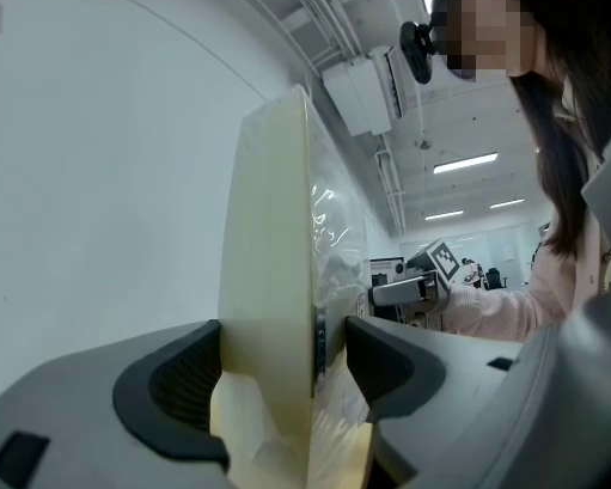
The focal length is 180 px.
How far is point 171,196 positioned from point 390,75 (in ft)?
6.289

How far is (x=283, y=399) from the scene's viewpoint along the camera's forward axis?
3.16 inches

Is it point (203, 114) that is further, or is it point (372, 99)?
point (372, 99)

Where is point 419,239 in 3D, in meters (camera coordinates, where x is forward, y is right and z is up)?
(3.696, 2.515, 0.080)

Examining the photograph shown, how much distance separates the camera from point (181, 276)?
45.6cm

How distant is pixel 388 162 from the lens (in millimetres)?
2211

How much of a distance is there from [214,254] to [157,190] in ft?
0.875

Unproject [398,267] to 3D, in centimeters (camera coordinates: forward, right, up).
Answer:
(31.8, 17.3, -4.3)

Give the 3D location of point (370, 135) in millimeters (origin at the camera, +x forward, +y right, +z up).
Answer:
(1996, 835, 1351)

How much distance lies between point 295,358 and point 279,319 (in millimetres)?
21

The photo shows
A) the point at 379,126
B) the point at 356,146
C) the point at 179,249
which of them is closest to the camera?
the point at 179,249

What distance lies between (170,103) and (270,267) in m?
0.671

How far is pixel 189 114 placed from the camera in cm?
44.2

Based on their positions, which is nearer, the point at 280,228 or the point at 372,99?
the point at 280,228

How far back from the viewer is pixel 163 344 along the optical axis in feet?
0.204

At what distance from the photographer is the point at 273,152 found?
0.334 ft

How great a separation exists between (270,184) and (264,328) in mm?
79

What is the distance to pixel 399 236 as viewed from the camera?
3.898 m

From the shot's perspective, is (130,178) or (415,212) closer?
(130,178)

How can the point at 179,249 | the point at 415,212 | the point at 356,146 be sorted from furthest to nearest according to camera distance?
the point at 415,212, the point at 356,146, the point at 179,249

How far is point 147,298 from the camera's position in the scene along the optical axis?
1.205ft

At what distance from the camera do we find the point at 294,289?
8.7 centimetres

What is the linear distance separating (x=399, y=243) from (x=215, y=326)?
4.348 m
